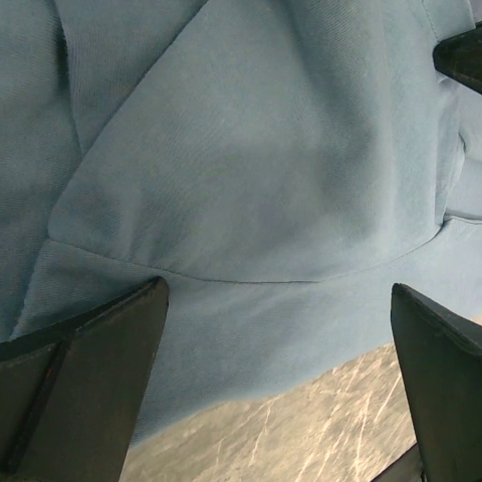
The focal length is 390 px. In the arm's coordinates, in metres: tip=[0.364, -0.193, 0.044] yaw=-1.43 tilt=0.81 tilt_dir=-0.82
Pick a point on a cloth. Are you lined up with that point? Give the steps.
Cloth: pixel (274, 156)
Where the gripper would land if lowered straight down: (229, 258)
Error right in the picture ≈ 0.024 m
Error up in the picture ≈ 0.042 m
Picture right, in the arm's axes = (cos(yaw), sin(yaw)) = (cos(-1.43), sin(-1.43)) = (0.140, -0.990)
Picture up, in the arm's axes = (-sin(yaw), cos(yaw)) = (0.990, 0.140)
Move = error right × picture right + error up × picture up = 0.024 × (0.140, -0.990) + 0.042 × (0.990, 0.140) = (0.045, -0.018) m
Goal = tip + move = (0.364, -0.193) + (0.045, -0.018) = (0.409, -0.211) m
Length of the move = √(0.045² + (-0.018)²) = 0.048 m
Lined up (within 0.02 m)? 0.048 ≥ 0.02, so no
